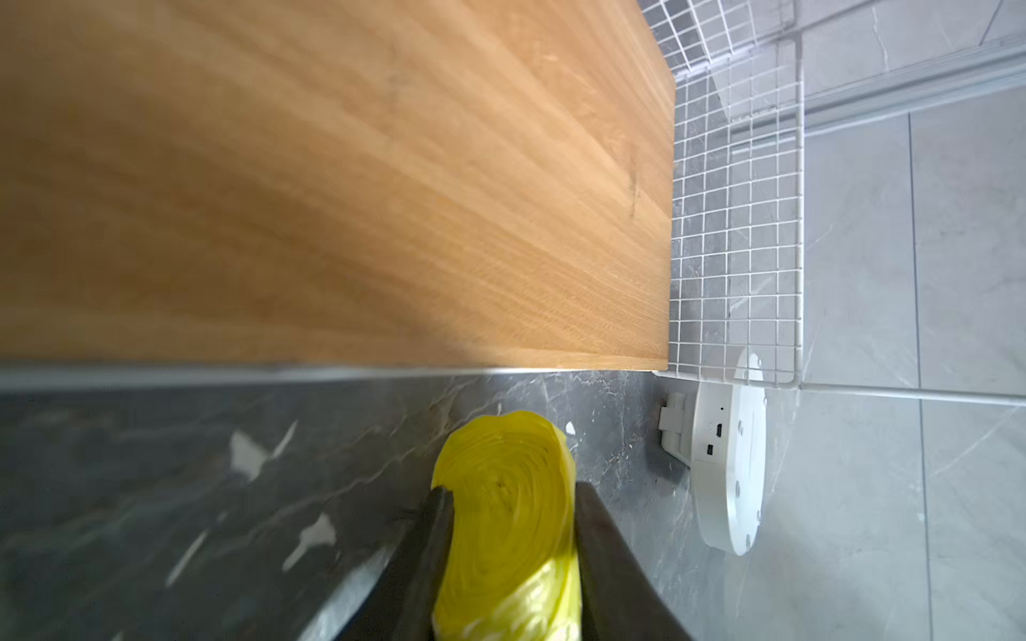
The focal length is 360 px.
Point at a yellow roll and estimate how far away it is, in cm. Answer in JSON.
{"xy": [511, 584], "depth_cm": 7.2}
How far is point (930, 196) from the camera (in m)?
0.41
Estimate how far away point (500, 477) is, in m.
0.09
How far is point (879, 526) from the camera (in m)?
0.40
